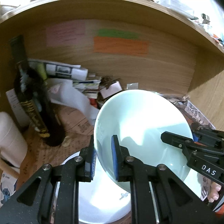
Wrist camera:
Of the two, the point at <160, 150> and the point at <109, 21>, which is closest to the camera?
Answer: The point at <160, 150>.
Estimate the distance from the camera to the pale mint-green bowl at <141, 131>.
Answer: Roughly 0.170 metres.
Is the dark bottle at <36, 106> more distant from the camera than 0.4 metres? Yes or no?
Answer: No.
